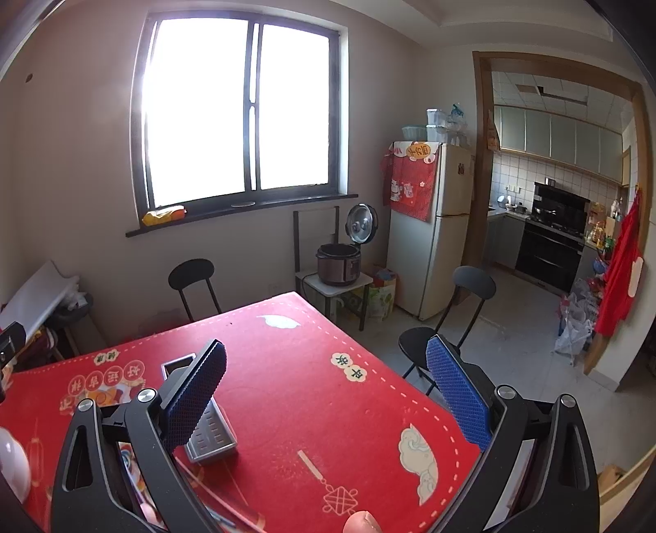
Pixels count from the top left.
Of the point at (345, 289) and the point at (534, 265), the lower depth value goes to the point at (345, 289).
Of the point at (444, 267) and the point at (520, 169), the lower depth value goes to the point at (444, 267).
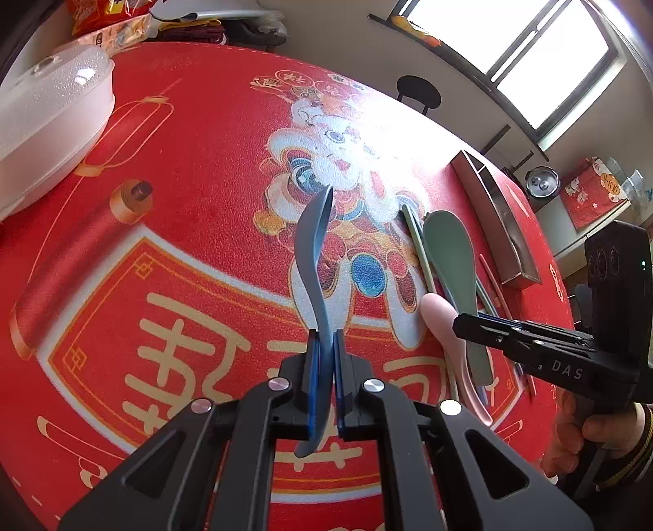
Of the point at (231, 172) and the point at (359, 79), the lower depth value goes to the point at (231, 172).
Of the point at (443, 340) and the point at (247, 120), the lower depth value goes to the point at (443, 340).
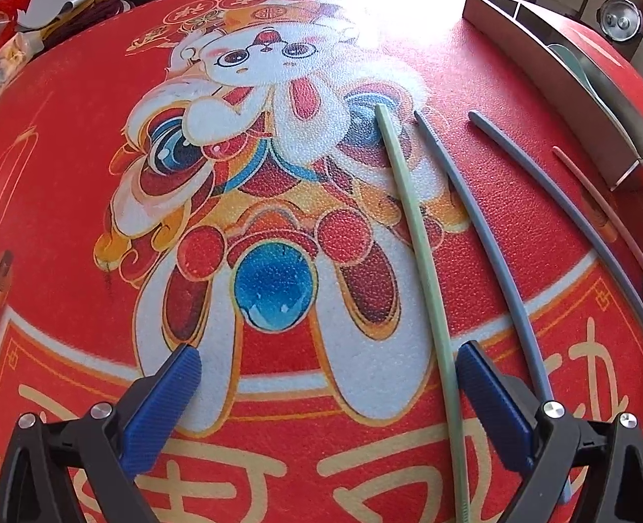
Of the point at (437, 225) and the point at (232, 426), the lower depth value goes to the point at (232, 426).
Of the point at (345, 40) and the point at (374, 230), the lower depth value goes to the point at (374, 230).
